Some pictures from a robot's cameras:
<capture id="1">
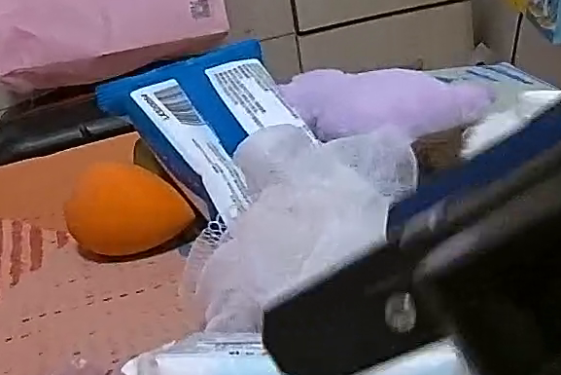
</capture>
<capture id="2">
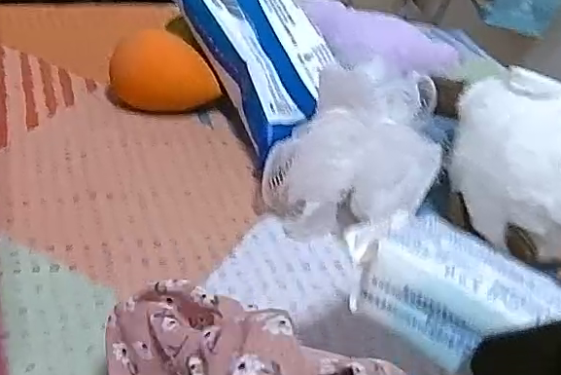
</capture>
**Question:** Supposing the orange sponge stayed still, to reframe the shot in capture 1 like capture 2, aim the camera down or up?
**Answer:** Down

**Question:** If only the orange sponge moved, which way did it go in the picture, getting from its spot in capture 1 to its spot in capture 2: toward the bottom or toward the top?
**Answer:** Toward the top

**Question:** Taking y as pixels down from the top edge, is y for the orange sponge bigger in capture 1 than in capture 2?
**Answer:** Yes

